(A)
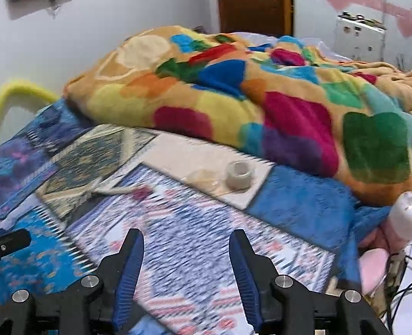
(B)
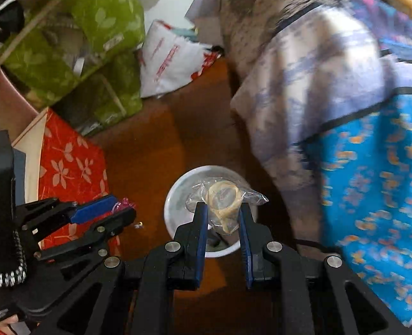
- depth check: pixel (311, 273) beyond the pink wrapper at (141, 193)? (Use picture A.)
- no
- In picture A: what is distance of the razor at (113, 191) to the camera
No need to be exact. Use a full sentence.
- Seen from the camera, the razor at (113, 191) lies at a depth of 14 inches.
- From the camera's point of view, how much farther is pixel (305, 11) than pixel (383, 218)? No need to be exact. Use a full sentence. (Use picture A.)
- The front-to-back separation from pixel (383, 218) back to pixel (305, 11) is 47 inches.
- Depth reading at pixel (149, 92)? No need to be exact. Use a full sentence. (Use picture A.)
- Seen from the camera, pixel (149, 92) lies at a depth of 20 inches.
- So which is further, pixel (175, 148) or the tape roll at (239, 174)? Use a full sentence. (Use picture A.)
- As for pixel (175, 148) and the tape roll at (239, 174), the farther away is pixel (175, 148).
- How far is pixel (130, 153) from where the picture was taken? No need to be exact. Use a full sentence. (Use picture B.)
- The depth of pixel (130, 153) is 28 inches.
